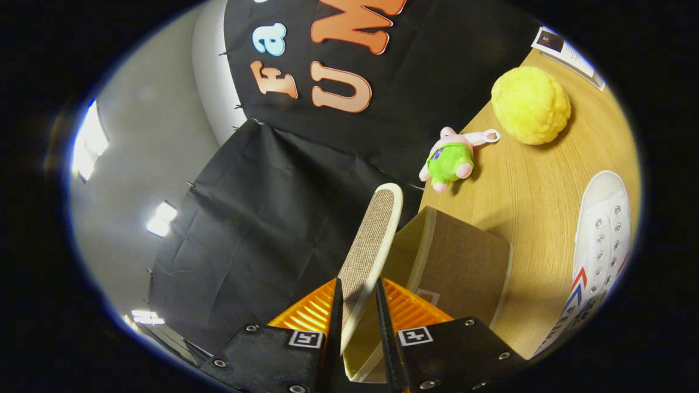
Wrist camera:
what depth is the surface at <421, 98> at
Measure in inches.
26
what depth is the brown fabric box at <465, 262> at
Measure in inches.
7
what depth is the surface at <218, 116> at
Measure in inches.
80
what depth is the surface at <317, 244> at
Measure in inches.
38
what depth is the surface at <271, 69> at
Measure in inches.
32
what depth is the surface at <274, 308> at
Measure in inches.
29
